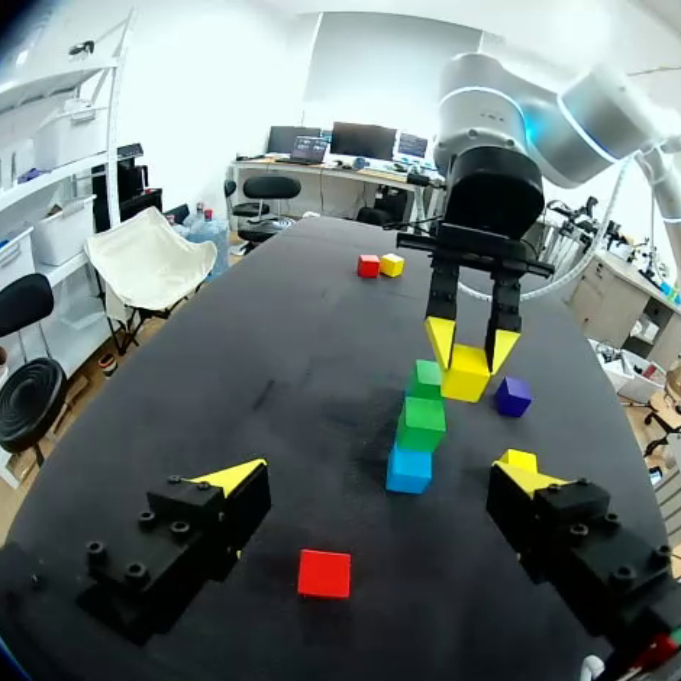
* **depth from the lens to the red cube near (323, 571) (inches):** 5.9
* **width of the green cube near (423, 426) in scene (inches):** 1.4
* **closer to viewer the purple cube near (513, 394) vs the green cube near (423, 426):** green cube
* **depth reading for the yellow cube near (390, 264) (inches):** 20.7
